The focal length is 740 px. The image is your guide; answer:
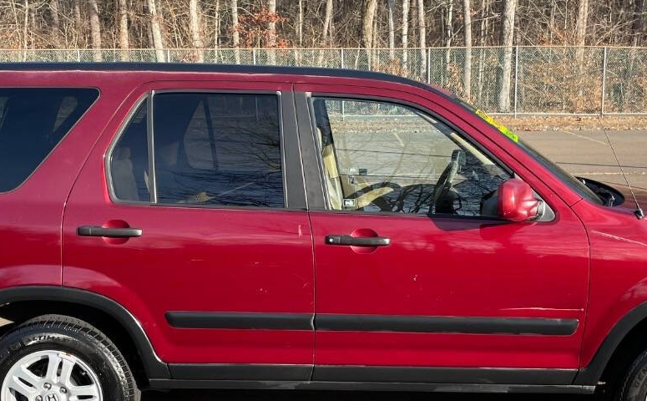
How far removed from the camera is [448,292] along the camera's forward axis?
3.32 m

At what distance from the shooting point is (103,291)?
3390 millimetres

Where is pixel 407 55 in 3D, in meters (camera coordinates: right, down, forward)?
(2.77, -4.74, 24.31)

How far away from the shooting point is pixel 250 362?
350 centimetres

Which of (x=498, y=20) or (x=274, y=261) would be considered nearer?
(x=274, y=261)

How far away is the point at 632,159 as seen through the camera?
1408 centimetres

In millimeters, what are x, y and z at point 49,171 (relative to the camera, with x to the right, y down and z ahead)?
(-1255, -132, 3452)

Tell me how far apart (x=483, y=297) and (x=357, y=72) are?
4.17 feet

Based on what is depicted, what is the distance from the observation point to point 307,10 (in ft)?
137

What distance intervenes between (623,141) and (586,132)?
2524mm

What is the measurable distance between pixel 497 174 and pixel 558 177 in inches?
11.1

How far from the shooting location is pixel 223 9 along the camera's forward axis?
117 feet

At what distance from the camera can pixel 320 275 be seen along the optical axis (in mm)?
3340

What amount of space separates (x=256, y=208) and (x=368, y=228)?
20.4 inches

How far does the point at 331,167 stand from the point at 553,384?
1452 millimetres

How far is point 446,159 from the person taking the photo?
3.66 meters

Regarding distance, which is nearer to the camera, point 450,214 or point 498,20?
point 450,214

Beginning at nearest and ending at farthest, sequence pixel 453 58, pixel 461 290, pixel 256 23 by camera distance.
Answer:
pixel 461 290 → pixel 453 58 → pixel 256 23

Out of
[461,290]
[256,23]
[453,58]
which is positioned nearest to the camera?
[461,290]

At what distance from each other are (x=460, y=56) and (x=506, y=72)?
63.2 inches

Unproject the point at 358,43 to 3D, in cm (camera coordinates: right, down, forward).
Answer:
(171, -758, 3600)

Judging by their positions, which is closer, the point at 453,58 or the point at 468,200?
the point at 468,200

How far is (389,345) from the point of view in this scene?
3.41 metres
